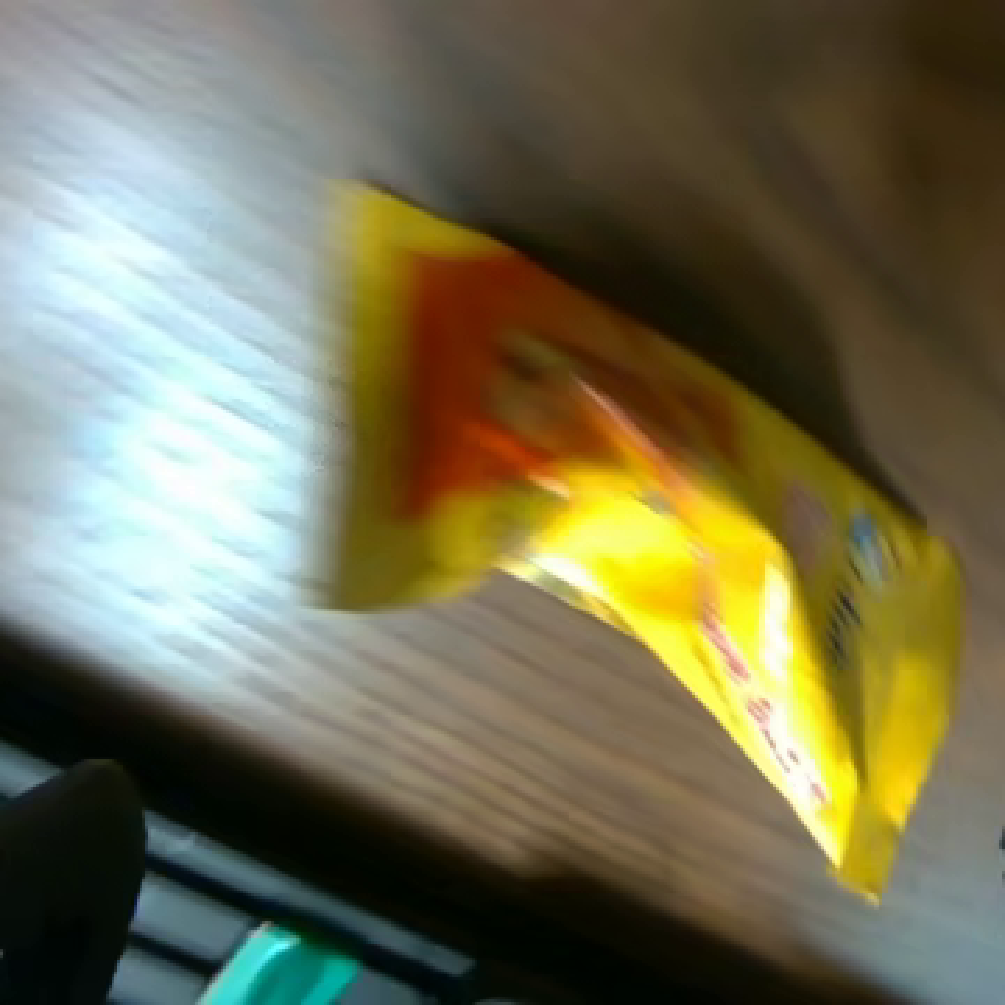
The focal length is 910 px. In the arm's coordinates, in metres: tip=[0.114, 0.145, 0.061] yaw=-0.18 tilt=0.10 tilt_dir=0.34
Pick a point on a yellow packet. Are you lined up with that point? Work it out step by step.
Yellow packet: pixel (573, 462)
Where the gripper would land: (531, 573)
Error right in the image ~ 0.004 m
Error up in the image ~ 0.027 m
Image right, in the arm's axes = (cos(yaw), sin(yaw)) = (cos(-0.18), sin(-0.18)) = (0.984, -0.179)
Image up, in the arm's axes = (-sin(yaw), cos(yaw)) = (0.179, 0.984)
Move = error right * image right + error up * image up = 0.004 * (0.984, -0.179) + 0.027 * (0.179, 0.984) = (0.009, 0.026) m
New position = tip + move = (0.114, 0.145) + (0.009, 0.026) = (0.123, 0.171) m
Length of the move = sqrt(0.009**2 + 0.026**2) = 0.028 m
Lined up (within 0.02 m)? 0.028 >= 0.02, so no
